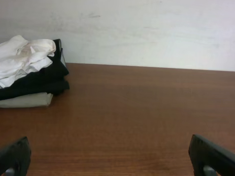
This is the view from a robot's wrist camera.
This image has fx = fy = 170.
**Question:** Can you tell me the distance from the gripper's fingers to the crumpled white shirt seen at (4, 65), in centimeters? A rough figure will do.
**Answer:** 43

